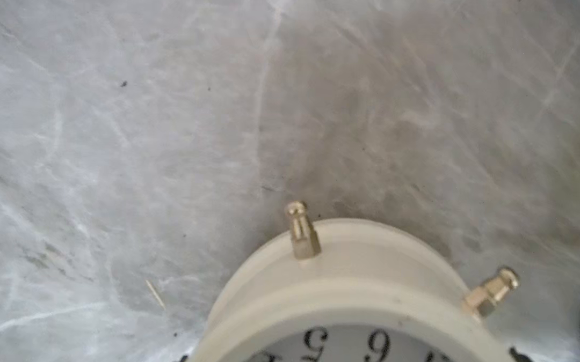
Prompt: Distance of the surface at (x=110, y=42) from the lens, in centimetres? Return JSON.
Response: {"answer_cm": 13.1}

Prompt: Distance of the worktop at pixel (x=96, y=80) from the lens, in centimetres? Return JSON.
Response: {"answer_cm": 13.2}

Prompt: Distance of the surface at (x=205, y=66) from the lens, in centimetres? Return JSON.
Response: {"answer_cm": 12.8}

Prompt: Distance of the surface at (x=173, y=57) from the lens, in centimetres? Return JSON.
Response: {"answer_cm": 12.9}

Prompt: Distance of the surface at (x=60, y=227) from the lens, in centimetres? Return JSON.
Response: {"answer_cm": 13.4}

